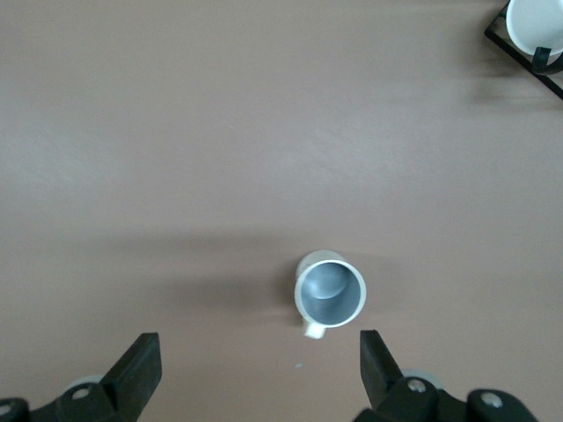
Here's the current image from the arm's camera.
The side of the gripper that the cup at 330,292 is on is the right.
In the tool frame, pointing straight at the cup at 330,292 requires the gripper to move down.
